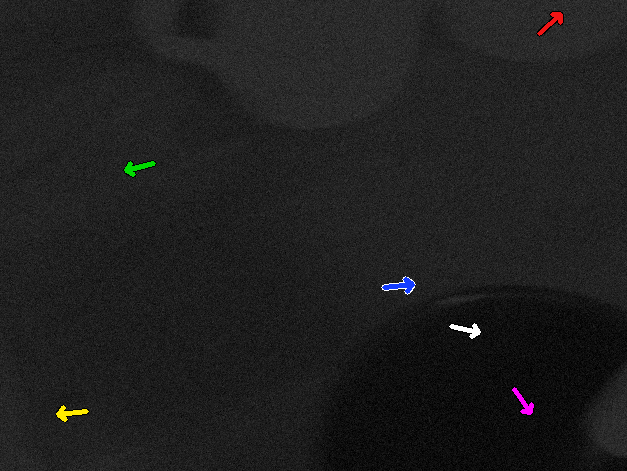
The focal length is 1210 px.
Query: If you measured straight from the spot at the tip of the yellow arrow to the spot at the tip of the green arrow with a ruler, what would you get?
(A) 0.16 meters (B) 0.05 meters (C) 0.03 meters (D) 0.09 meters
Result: D
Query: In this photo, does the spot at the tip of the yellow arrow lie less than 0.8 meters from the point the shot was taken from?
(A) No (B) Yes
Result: B
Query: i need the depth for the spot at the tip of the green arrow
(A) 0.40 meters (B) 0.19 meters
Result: A
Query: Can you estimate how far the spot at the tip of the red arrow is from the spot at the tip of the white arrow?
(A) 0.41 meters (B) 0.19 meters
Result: B
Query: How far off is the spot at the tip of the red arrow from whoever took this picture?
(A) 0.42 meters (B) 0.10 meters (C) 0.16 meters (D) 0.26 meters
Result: A
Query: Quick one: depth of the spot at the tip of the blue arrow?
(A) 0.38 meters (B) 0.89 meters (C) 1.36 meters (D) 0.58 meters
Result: A
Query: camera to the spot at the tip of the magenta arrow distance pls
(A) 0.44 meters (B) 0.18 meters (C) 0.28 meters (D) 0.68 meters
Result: C
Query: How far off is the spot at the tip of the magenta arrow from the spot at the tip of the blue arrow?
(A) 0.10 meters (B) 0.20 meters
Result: A
